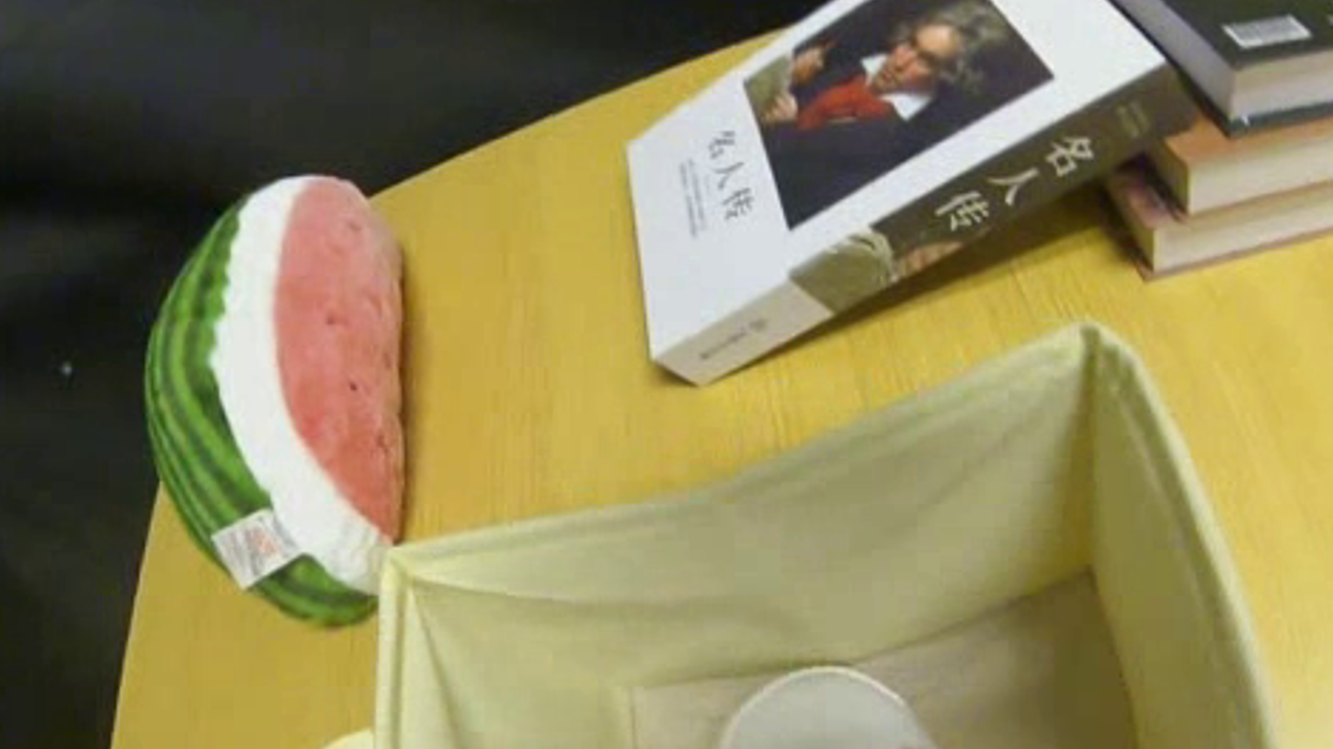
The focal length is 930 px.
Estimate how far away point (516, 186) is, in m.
0.612
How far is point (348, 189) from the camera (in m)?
0.570
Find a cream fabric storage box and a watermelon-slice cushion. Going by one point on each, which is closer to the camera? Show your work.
Cream fabric storage box: at (1163, 551), depth ≈ 17.6 cm
Watermelon-slice cushion: at (280, 394), depth ≈ 46.1 cm
Depths: 17.6 < 46.1
Closer: cream fabric storage box
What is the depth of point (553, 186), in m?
0.590
